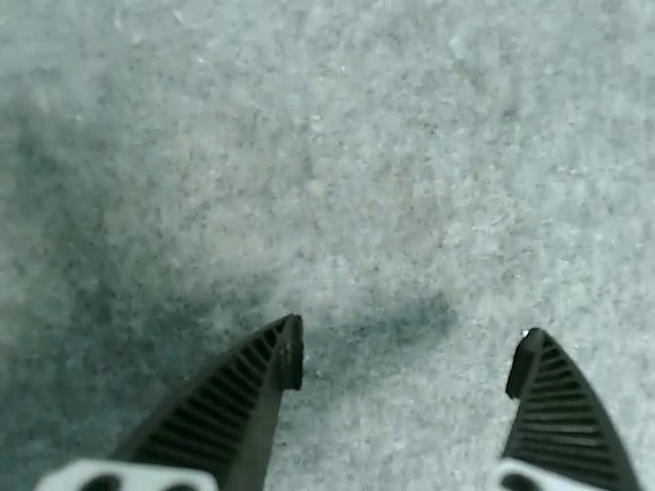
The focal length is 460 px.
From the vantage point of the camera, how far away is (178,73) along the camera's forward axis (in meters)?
0.152

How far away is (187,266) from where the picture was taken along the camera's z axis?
143 mm

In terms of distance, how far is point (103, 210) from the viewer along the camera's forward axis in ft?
0.475

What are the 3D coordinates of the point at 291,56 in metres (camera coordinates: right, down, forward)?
(-0.016, -0.063, 0.154)

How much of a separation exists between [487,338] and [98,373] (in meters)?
0.117

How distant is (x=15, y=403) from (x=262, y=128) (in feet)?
0.365

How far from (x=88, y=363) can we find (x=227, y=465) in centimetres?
8.0

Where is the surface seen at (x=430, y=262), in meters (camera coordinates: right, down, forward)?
(0.028, 0.005, 0.144)

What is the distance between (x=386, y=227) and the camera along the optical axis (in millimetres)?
146

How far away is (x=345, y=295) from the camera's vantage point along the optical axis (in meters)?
0.142

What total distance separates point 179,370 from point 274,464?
1.55 inches

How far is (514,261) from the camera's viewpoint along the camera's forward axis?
144 mm

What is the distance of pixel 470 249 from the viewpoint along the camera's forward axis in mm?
145

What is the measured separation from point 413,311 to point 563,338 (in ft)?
0.151

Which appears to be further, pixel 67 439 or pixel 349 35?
pixel 349 35

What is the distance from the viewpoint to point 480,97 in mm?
152

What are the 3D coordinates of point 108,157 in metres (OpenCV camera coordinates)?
(-0.073, -0.028, 0.147)

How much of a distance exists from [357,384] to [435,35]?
0.117m

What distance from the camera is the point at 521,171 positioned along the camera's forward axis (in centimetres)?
14.8
